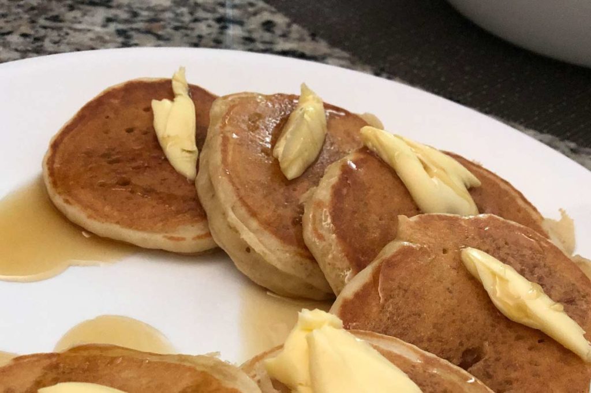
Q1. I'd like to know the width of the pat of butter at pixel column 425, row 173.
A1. Approximately 2.0 centimeters

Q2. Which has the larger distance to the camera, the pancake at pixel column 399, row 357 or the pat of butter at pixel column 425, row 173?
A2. The pat of butter

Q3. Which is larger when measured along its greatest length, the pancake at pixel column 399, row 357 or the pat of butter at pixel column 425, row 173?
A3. The pancake

